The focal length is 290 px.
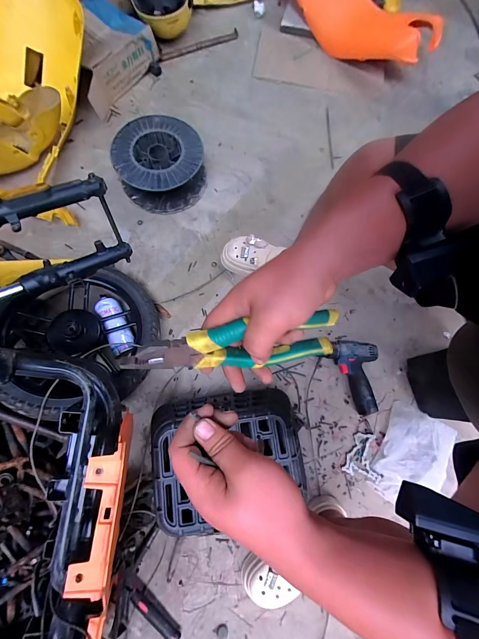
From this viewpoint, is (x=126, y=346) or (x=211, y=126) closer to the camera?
(x=126, y=346)

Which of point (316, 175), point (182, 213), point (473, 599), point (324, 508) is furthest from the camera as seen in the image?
point (316, 175)

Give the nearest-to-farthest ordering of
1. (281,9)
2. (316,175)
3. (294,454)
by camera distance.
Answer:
(294,454), (316,175), (281,9)

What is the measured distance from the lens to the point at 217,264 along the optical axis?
890 mm

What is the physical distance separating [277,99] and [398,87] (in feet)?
1.958

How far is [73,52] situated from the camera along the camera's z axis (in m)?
0.941

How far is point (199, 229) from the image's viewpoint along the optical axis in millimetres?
927

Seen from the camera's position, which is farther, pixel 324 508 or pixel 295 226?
pixel 295 226

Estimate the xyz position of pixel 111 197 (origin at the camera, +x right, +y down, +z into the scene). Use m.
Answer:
(-0.407, -0.386, 0.907)

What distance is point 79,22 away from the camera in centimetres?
89.3

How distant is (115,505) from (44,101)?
3.714 ft

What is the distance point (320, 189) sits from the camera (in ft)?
3.355

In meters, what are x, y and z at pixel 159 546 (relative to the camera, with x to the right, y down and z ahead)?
(-0.200, 0.563, 0.705)

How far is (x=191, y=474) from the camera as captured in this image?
22.2 centimetres

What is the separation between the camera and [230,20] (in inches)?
57.74

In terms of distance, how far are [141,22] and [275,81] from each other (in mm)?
561

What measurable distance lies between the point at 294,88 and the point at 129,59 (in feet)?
2.212

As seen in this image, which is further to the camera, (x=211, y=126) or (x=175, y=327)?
(x=211, y=126)

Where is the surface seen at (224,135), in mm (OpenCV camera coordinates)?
(-55, -687, 1070)

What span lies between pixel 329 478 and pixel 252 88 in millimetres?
1483

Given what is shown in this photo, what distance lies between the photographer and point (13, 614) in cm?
58.5

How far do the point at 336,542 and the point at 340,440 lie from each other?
623 millimetres

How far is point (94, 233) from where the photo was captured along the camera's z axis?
35.78 inches
